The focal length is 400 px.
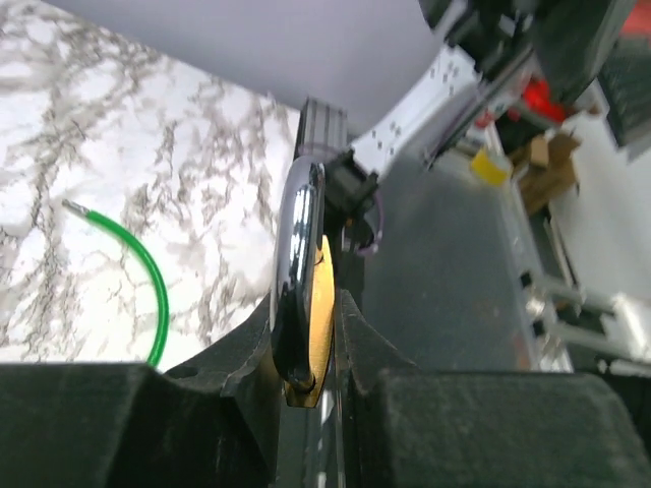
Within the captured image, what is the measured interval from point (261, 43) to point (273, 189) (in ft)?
0.937

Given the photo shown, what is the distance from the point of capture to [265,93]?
2.637ft

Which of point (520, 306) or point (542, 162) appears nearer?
point (520, 306)

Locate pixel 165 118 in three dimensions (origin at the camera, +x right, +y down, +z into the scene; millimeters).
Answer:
(-263, -210, 638)

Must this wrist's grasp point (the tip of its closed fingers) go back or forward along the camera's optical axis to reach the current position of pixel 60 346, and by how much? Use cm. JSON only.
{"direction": "forward", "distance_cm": 27.0}

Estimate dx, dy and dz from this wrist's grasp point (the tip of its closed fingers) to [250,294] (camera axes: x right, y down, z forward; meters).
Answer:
(-0.101, 0.044, 0.401)

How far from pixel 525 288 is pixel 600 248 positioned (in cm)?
192.2

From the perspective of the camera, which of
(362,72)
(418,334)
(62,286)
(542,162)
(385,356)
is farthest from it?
(542,162)

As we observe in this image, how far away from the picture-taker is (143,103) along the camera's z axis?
2.088ft

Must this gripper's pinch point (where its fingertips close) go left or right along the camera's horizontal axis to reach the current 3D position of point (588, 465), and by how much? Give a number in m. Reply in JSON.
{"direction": "right", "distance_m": 0.025}

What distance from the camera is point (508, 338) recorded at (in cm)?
73.5

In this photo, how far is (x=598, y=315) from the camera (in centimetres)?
90.5

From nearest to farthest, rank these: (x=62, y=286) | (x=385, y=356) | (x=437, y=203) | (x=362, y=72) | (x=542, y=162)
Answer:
1. (x=385, y=356)
2. (x=62, y=286)
3. (x=362, y=72)
4. (x=437, y=203)
5. (x=542, y=162)

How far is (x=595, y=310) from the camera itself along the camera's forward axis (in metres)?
0.893

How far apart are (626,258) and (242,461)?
8.823 feet

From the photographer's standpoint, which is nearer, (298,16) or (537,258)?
(298,16)

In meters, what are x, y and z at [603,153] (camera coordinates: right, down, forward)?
(1.713, -0.596, 2.451)

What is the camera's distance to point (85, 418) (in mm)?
30

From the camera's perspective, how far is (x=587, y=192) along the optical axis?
2488mm

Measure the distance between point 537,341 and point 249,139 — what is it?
2.172ft

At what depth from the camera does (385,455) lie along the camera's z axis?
29 mm

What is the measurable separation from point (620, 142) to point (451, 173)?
40.3 centimetres

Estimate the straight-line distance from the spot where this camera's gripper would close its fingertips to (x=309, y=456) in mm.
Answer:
400

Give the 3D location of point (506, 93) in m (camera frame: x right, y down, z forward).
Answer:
(0.426, -0.374, 0.948)

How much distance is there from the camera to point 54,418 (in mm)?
30

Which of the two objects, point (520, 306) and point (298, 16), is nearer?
point (298, 16)

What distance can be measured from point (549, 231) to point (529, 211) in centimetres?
20.1
